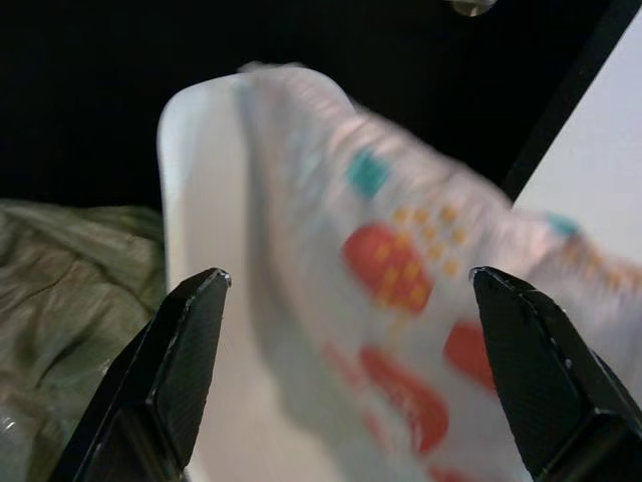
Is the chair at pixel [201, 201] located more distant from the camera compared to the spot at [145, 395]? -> yes
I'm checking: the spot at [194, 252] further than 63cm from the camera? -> no
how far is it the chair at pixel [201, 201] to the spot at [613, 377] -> about 38.0cm
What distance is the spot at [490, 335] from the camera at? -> about 10.5cm
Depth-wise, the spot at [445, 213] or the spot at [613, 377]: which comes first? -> the spot at [613, 377]
